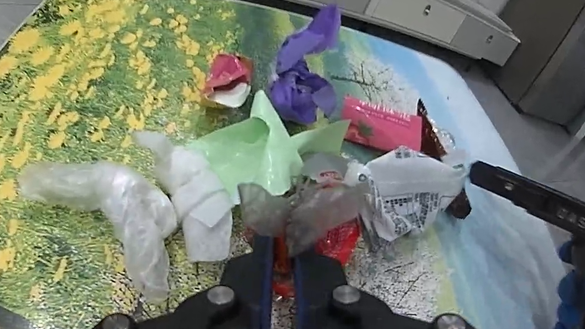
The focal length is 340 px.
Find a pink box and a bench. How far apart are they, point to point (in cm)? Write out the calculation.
Pink box: at (377, 121), depth ≈ 26.4 cm
Bench: at (29, 121), depth ≈ 18.9 cm
Gap in the image plane ≈ 25.3 cm
Depth gap = 26.4 - 18.9 = 7.5 cm
Total distance = sqrt(gap in the image plane^2 + depth gap^2) = sqrt(25.3^2 + 7.5^2) = 26.4 cm
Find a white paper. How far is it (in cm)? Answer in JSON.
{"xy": [200, 199], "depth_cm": 17.0}
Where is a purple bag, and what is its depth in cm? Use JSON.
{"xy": [306, 72], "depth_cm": 25.0}
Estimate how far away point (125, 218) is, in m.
0.14
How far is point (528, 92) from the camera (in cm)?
176.5
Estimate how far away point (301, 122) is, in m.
0.26
